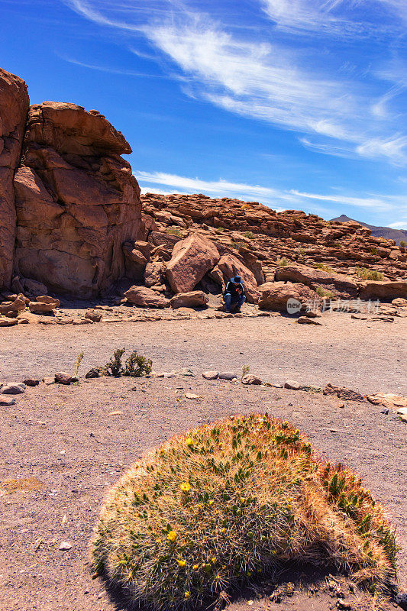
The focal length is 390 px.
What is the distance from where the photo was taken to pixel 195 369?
283 inches

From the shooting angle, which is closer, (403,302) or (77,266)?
(77,266)

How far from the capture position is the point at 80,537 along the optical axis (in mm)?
2697

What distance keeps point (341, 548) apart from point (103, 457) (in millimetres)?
2287

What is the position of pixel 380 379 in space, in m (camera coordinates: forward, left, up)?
(7.41, -3.41, -1.43)

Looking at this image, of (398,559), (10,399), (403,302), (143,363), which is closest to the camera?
(398,559)

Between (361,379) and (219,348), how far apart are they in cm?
326

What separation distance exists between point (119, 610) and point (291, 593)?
96cm

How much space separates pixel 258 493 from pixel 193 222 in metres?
26.6

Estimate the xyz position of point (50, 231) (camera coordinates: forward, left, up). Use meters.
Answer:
(12.87, 5.10, 2.49)

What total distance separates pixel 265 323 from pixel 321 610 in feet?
36.3

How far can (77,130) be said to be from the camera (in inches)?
540

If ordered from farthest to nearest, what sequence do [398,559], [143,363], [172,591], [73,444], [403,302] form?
[403,302] → [143,363] → [73,444] → [398,559] → [172,591]

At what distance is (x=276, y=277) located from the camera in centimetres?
1872

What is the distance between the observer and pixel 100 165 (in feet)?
47.8

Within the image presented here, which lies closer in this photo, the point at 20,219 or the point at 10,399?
the point at 10,399

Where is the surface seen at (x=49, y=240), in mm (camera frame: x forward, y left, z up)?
(12883, 5161, 2184)

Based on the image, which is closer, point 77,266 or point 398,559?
point 398,559

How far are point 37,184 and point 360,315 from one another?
12810 millimetres

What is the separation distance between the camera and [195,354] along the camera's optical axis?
8.50m

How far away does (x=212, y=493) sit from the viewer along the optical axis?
2.24 metres

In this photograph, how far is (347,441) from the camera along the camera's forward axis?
4.36m

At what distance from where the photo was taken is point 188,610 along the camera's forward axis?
6.80 feet
